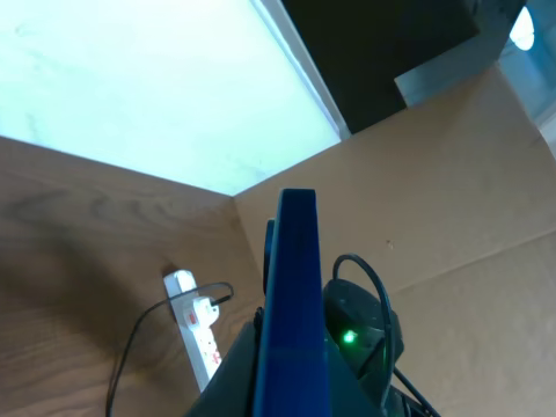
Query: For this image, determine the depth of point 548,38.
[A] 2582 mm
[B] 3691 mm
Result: A
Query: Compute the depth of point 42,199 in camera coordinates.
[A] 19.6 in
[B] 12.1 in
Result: A
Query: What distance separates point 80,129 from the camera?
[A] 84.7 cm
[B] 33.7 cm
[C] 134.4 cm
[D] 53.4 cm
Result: D
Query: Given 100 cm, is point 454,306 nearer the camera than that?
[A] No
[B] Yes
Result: B
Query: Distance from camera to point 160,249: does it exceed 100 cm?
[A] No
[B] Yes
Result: A
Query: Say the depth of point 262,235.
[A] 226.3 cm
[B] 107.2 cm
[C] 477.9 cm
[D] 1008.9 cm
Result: B
